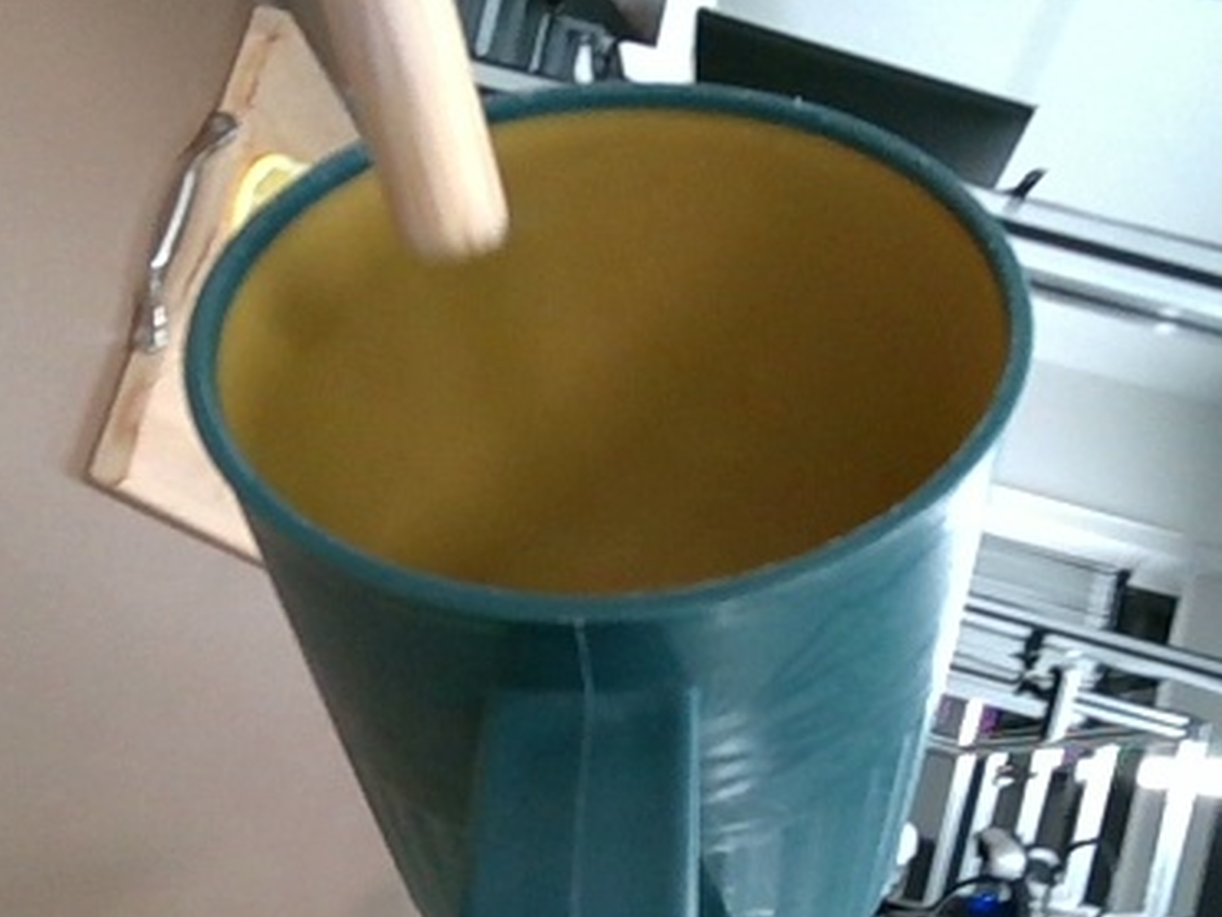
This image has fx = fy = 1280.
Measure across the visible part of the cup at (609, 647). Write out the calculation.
Actual size ≈ 6.6 cm
Edge pixels: (353, 759), (986, 484)
Size in the image = √((986 − 353)² + (759 − 484)²) = 690 px
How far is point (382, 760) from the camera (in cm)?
12.2
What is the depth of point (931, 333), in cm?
14.1
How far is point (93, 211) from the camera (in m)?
0.507
